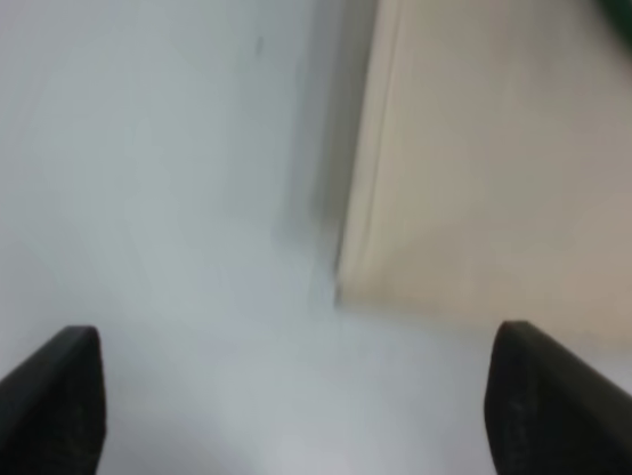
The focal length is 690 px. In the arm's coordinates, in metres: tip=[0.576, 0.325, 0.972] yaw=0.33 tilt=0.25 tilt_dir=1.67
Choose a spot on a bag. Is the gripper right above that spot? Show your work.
Bag: pixel (487, 155)
Where the gripper would land: (254, 190)
Gap right in the image ≈ 0.107 m
Gap up in the image ≈ 0.020 m
Image right, in the arm's axes = (cos(yaw), sin(yaw)) = (cos(0.33), sin(0.33)) = (0.946, 0.324)
Image up, in the arm's axes = (-sin(yaw), cos(yaw)) = (-0.324, 0.946)
Move = gap right × image right + gap up × image up = 0.107 × (0.946, 0.324) + 0.020 × (-0.324, 0.946) = (0.095, 0.054) m
New position = tip + move = (0.576, 0.325) + (0.095, 0.054) = (0.671, 0.379) m
Distance to move = √(0.095² + 0.054²) = 0.109 m
Lined up (within 0.02 m)? 0.109 ≥ 0.02, so no
